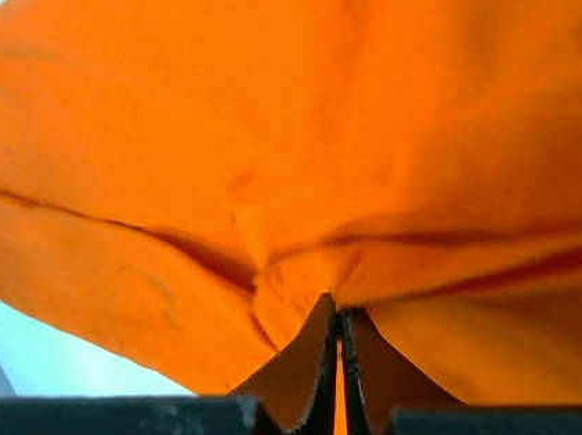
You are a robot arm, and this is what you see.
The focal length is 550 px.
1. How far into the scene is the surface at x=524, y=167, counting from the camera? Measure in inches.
about 4.7 inches
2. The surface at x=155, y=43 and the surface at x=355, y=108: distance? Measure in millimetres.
about 92 millimetres
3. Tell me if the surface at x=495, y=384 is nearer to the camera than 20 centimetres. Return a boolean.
true
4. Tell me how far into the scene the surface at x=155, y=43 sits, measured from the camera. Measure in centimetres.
about 20.1 centimetres
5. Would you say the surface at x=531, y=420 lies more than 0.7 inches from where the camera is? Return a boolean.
true
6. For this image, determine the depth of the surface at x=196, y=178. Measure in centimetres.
about 21.9 centimetres
